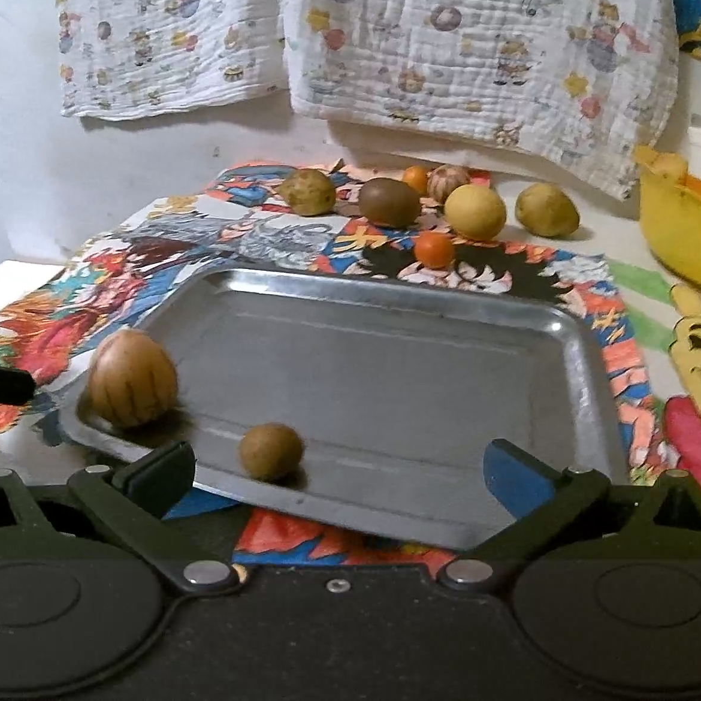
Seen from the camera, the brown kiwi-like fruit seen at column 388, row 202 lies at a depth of 0.42 metres.
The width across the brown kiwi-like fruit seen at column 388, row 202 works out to 0.06 metres.
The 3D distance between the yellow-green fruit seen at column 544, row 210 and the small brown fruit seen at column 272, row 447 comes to 0.36 metres.
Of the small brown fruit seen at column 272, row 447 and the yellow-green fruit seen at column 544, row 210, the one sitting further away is the yellow-green fruit.
